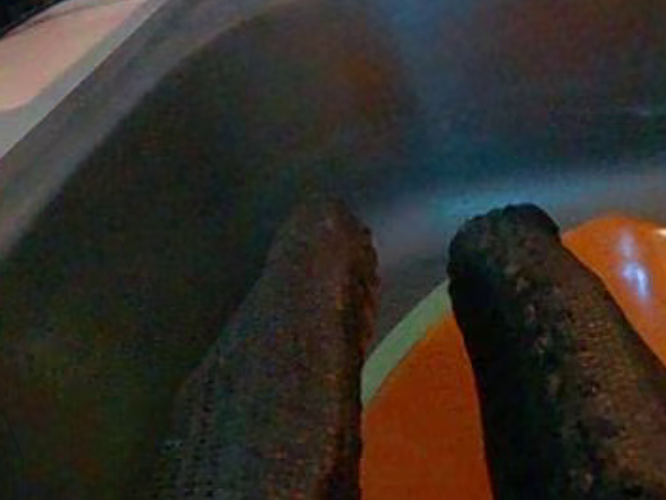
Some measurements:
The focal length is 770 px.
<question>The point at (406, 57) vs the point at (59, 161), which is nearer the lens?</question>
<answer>the point at (59, 161)</answer>
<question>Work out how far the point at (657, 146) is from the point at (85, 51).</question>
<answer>about 31.6 cm</answer>
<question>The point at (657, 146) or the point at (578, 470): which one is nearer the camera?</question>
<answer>the point at (578, 470)</answer>
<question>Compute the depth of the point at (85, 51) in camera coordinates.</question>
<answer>about 40.4 cm</answer>
